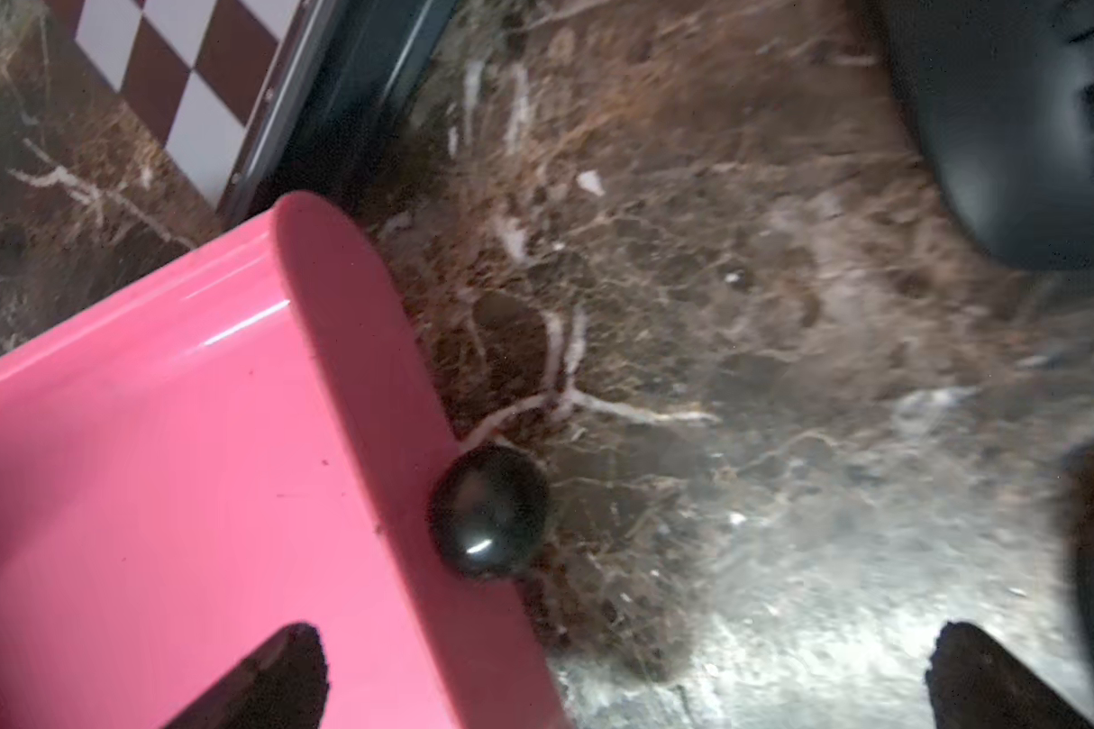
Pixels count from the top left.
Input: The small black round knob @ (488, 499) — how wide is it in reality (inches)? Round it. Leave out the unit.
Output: 1
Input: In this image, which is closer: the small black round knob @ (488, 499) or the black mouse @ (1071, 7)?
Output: black mouse
